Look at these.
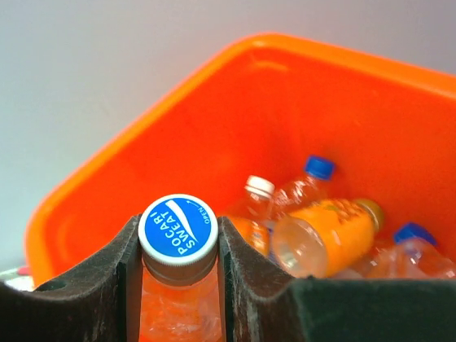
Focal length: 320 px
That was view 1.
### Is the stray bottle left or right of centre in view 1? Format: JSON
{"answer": "right"}

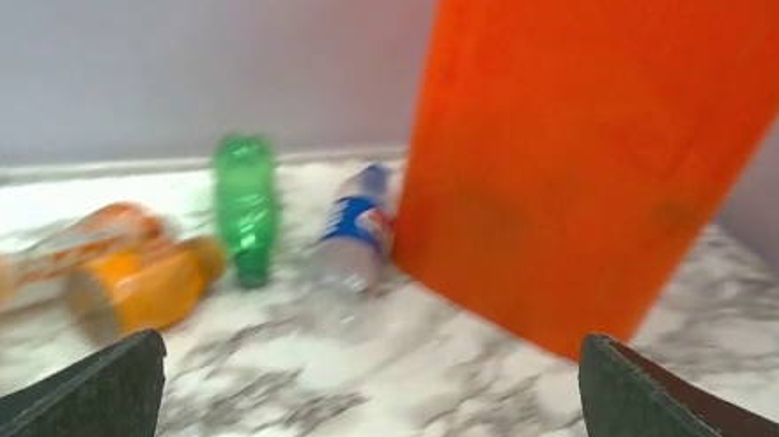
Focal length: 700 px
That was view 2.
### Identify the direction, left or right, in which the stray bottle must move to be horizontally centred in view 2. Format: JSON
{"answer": "right"}

